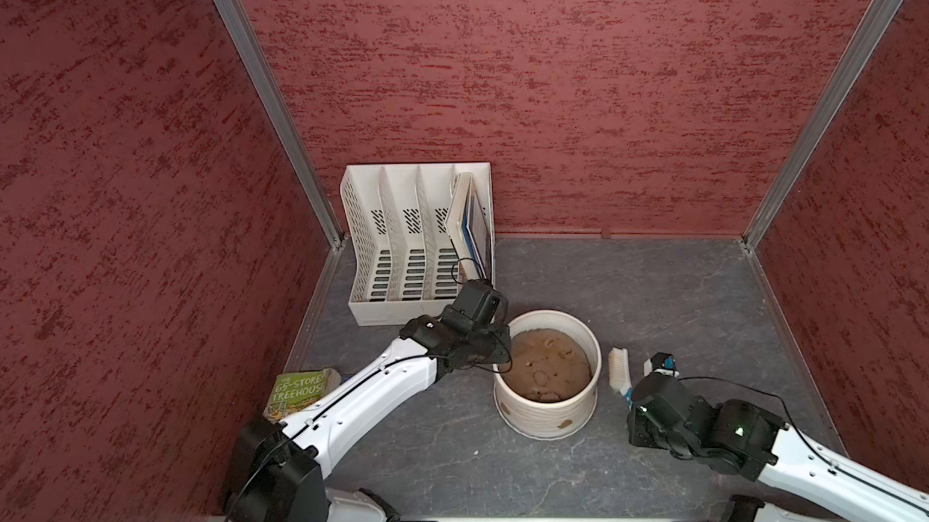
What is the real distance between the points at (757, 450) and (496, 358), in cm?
39.9
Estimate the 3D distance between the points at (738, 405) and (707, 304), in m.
0.59
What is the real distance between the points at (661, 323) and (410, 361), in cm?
70.3
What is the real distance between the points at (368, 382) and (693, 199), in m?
0.99
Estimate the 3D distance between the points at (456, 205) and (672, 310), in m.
0.59
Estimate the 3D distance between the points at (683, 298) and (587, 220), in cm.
33.8
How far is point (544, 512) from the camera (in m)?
0.79
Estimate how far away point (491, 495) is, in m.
0.81
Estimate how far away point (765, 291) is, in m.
1.17
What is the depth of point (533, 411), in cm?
75.2
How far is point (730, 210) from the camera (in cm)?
121.0
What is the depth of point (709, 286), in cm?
113.2
